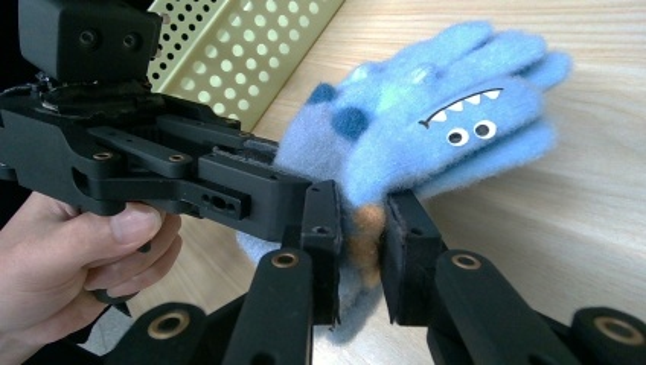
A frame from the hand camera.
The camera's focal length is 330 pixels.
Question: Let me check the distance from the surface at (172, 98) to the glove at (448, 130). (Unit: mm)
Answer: It's about 144 mm.

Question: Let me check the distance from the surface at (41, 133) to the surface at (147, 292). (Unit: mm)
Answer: It's about 206 mm.

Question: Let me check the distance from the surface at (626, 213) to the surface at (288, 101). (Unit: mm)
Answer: It's about 232 mm.

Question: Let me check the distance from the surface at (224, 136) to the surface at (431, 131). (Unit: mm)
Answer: It's about 95 mm.

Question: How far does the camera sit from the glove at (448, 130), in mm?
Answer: Close to 84 mm.

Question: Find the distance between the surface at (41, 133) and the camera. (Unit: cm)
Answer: Around 11 cm.

